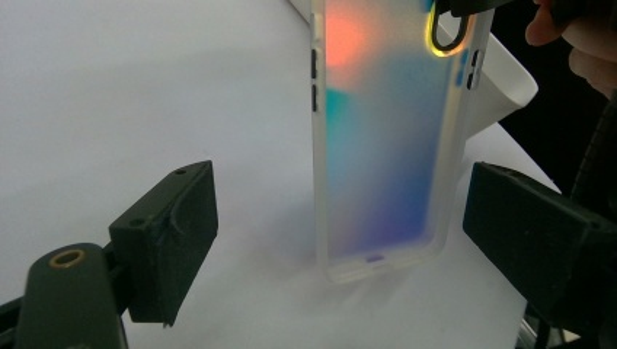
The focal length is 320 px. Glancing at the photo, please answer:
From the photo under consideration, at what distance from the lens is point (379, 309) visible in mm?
206

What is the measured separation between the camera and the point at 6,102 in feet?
0.53

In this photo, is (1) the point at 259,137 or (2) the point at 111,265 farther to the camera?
(1) the point at 259,137

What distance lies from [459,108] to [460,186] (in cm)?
19.9

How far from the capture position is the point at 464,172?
1.105 feet

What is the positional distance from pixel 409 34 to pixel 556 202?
0.08m

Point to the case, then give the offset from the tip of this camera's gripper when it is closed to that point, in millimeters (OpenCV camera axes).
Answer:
[386, 137], offset (25, -19, 29)

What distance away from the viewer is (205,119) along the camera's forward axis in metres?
0.21

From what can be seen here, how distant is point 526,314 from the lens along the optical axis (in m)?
0.27

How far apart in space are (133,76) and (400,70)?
0.562 ft

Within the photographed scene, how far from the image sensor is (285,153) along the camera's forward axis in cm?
23.4

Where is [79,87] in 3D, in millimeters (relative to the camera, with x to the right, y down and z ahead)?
(-135, -51, 184)

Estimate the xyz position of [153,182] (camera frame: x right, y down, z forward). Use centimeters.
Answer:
(-8.7, 0.4, 17.7)

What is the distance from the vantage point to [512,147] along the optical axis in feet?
1.38

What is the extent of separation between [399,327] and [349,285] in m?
0.04

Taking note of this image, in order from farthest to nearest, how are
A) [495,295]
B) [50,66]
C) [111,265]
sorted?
1. [495,295]
2. [50,66]
3. [111,265]

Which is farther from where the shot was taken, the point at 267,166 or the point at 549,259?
the point at 267,166

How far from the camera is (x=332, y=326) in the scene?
0.18m
